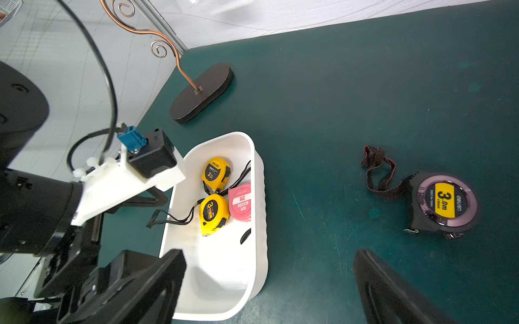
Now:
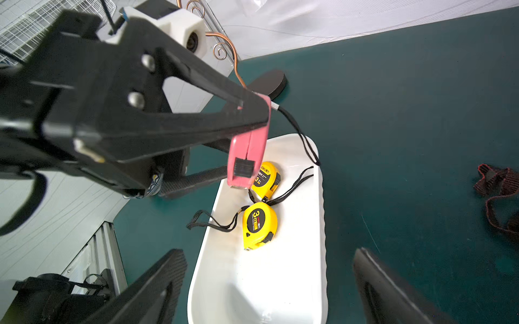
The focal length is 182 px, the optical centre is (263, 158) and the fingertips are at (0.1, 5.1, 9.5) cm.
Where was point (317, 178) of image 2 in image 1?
[253, 171]
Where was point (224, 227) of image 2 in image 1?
[181, 221]
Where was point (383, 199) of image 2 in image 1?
[307, 178]
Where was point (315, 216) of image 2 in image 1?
[253, 201]
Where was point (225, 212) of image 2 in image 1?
[181, 208]
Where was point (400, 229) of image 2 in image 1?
[317, 199]
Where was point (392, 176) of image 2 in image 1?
[313, 159]
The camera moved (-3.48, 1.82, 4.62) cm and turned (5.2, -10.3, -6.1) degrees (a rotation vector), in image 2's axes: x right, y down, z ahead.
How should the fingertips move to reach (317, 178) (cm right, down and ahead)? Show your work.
In image 1: (253, 171)
Lens distortion: small
Corrected for the turn = (253, 171) rotated by (-5.2, 10.3, 6.1) degrees = (284, 188)
Shift in x = 284 − 317 = -33 px
Pixels from centre = 284 − 263 = 21 px
Depth = (focal length × move right − pixels from centre × move ahead) ÷ shift = (182 × (-3.48) − 21 × 4.62) ÷ (-33) = (-633.36 − 97.02) ÷ (-33) = -730.38 ÷ (-33) = 22.1 cm
Right of the camera = (x − centre x) × depth ÷ focal length = (317 − 263) × 22.1 ÷ 182 = 6.6 cm
Down from the camera = (y − centre y) × depth ÷ focal length = (178 − 158) × 22.1 ÷ 182 = 2.4 cm
Offset = (right, down, depth) − fingertips = (6.6, 2.4, 22.1) − (0.1, 5.1, 9.5) = (6.5, -2.7, 12.6) cm
Between the fingers? no
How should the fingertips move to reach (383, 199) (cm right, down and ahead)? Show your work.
In image 1: (307, 178)
Lens distortion: small
Corrected for the turn = (307, 178) rotated by (-5.2, 10.3, 6.1) degrees = (341, 204)
Shift in x = 341 − 383 = -42 px
Pixels from centre = 341 − 263 = 78 px
Depth = (focal length × move right − pixels from centre × move ahead) ÷ shift = (182 × (-3.48) − 78 × 4.62) ÷ (-42) = (-633.36 − 360.36) ÷ (-42) = -993.72 ÷ (-42) = 23.7 cm
Right of the camera ≈ 15.6 cm
Down from the camera ≈ 4.9 cm
Offset = (right, down, depth) − fingertips = (15.6, 4.9, 23.7) − (0.1, 5.1, 9.5) = (15.5, -0.2, 14.2) cm
Between the fingers? no
